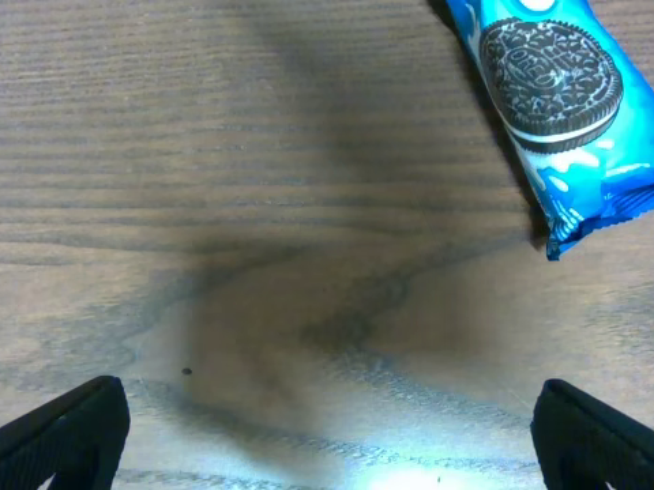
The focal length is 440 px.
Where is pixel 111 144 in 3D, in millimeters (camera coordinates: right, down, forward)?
(-85, -40, 174)

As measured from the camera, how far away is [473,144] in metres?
0.17

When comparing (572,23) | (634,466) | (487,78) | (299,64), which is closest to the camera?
(634,466)

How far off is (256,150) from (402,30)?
7.5cm

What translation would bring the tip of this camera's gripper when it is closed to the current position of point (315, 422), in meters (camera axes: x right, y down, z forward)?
(-0.003, 0.029, 0.061)

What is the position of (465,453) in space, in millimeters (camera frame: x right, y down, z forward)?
(48, 73, 152)

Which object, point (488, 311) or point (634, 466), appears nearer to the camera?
point (634, 466)

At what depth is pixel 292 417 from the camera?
157 millimetres

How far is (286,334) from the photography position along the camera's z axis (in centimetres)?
16.1

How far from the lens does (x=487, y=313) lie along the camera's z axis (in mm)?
159

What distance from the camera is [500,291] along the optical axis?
160 millimetres

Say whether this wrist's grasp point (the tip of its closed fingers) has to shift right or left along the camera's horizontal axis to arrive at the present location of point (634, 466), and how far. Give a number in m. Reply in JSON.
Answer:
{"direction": "right", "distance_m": 0.046}

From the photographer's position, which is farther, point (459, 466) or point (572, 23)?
point (459, 466)

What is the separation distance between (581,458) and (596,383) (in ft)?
0.30

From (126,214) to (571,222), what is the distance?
0.16 metres

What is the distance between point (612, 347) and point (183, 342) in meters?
0.15

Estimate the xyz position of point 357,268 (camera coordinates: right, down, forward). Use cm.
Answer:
(1.1, 0.9, 16.3)

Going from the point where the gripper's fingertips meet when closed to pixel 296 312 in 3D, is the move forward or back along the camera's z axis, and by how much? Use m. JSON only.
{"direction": "forward", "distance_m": 0.066}

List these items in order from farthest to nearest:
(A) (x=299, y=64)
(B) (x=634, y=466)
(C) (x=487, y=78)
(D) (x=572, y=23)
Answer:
1. (A) (x=299, y=64)
2. (C) (x=487, y=78)
3. (D) (x=572, y=23)
4. (B) (x=634, y=466)

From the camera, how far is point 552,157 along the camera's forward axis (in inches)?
5.23

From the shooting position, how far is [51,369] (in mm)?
162

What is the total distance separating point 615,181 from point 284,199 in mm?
108

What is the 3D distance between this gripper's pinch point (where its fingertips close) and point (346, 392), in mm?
65

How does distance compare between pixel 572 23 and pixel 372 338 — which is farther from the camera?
pixel 372 338

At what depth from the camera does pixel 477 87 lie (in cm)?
17.1

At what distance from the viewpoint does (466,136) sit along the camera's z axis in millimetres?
168

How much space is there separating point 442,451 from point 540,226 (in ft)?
0.29
